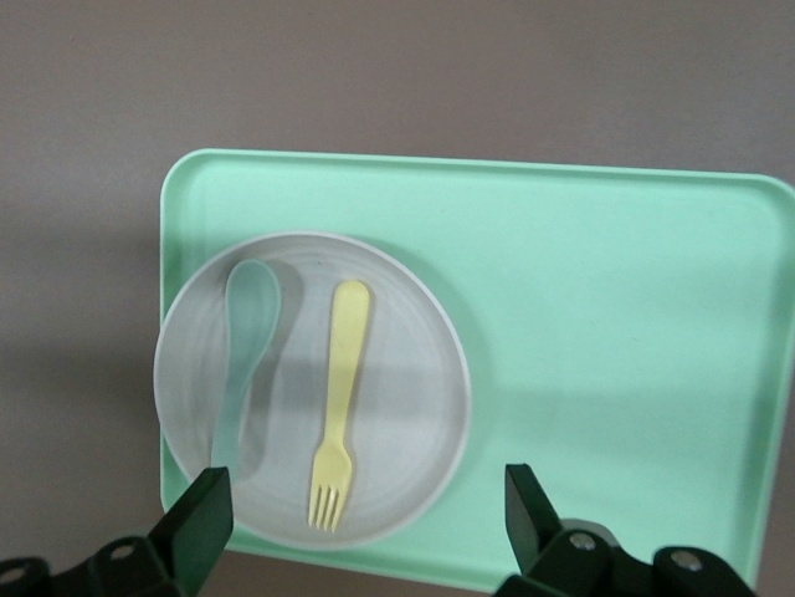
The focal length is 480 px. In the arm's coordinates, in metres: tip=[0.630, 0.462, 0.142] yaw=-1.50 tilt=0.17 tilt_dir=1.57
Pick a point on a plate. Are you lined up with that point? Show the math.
Plate: at (410, 407)
Going straight down, the gripper lands at: (419, 372)
Offset right in the picture ≈ -0.006 m
Offset up in the picture ≈ -0.023 m
Picture right, in the arm's axes = (cos(yaw), sin(yaw)) = (cos(-1.50), sin(-1.50)) = (0.071, -0.997)
Picture up, in the arm's axes = (-sin(yaw), cos(yaw)) = (0.997, 0.071)
Move = offset right × picture right + offset up × picture up = -0.006 × (0.071, -0.997) + (-0.023) × (0.997, 0.071) = (-0.023, 0.004) m
New position = tip + move = (0.630, 0.462) + (-0.023, 0.004) = (0.607, 0.466) m
Distance to move = √((-0.023)² + 0.004²) = 0.023 m
Lined up (within 0.02 m)? 0.023 ≥ 0.02, so no
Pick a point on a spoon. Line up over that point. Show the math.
Spoon: at (252, 282)
Going straight down, the gripper lands at: (419, 372)
Offset right in the picture ≈ -0.098 m
Offset up in the picture ≈ 0.058 m
Picture right, in the arm's axes = (cos(yaw), sin(yaw)) = (cos(-1.50), sin(-1.50)) = (0.071, -0.997)
Picture up, in the arm's axes = (-sin(yaw), cos(yaw)) = (0.997, 0.071)
Move = offset right × picture right + offset up × picture up = -0.098 × (0.071, -0.997) + 0.058 × (0.997, 0.071) = (0.051, 0.102) m
New position = tip + move = (0.630, 0.462) + (0.051, 0.102) = (0.681, 0.564) m
Distance to move = √(0.051² + 0.102²) = 0.114 m
Lined up before the move (within 0.02 m)? 0.114 ≥ 0.02, so no
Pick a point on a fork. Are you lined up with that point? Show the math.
Fork: at (332, 467)
Going straight down, the gripper lands at: (419, 372)
Offset right in the picture ≈ -0.057 m
Offset up in the picture ≈ -0.063 m
Picture right, in the arm's axes = (cos(yaw), sin(yaw)) = (cos(-1.50), sin(-1.50)) = (0.071, -0.997)
Picture up, in the arm's axes = (-sin(yaw), cos(yaw)) = (0.997, 0.071)
Move = offset right × picture right + offset up × picture up = -0.057 × (0.071, -0.997) + (-0.063) × (0.997, 0.071) = (-0.067, 0.052) m
New position = tip + move = (0.630, 0.462) + (-0.067, 0.052) = (0.563, 0.514) m
Distance to move = √((-0.067)² + 0.052²) = 0.085 m
Lined up (within 0.02 m)? 0.085 ≥ 0.02, so no
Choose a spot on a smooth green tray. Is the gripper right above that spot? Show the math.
Smooth green tray: at (616, 299)
Going straight down, the gripper lands at: (419, 372)
Offset right in the picture ≈ 0.117 m
Offset up in the picture ≈ 0.047 m
Picture right, in the arm's axes = (cos(yaw), sin(yaw)) = (cos(-1.50), sin(-1.50)) = (0.071, -0.997)
Picture up, in the arm's axes = (-sin(yaw), cos(yaw)) = (0.997, 0.071)
Move = offset right × picture right + offset up × picture up = 0.117 × (0.071, -0.997) + 0.047 × (0.997, 0.071) = (0.055, -0.113) m
New position = tip + move = (0.630, 0.462) + (0.055, -0.113) = (0.685, 0.349) m
Distance to move = √(0.055² + (-0.113)²) = 0.126 m
Lined up (within 0.02 m)? 0.126 ≥ 0.02, so no
